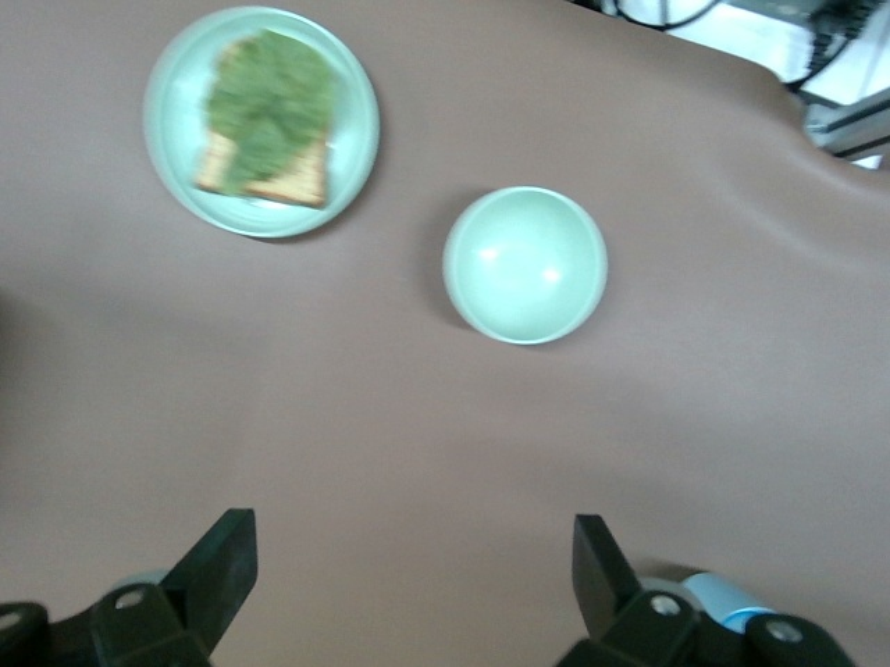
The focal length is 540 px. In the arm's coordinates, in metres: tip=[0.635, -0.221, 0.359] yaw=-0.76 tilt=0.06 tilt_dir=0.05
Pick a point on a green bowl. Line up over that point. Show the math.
Green bowl: at (526, 264)
Where the gripper would land: (425, 386)
Error right in the image ≈ 0.097 m
Error up in the image ≈ 0.114 m
Image right, in the arm's axes = (cos(yaw), sin(yaw)) = (cos(-0.76), sin(-0.76)) = (0.725, -0.689)
Image up, in the arm's axes = (-sin(yaw), cos(yaw)) = (0.689, 0.725)
Move = error right · image right + error up · image up = 0.097 · (0.725, -0.689) + 0.114 · (0.689, 0.725) = (0.149, 0.016) m
Target = tip + move = (0.635, -0.221) + (0.149, 0.016) = (0.784, -0.205) m
Length of the move = √(0.149² + 0.016²) = 0.150 m
Lined up before moving (within 0.02 m)? 0.150 ≥ 0.02, so no
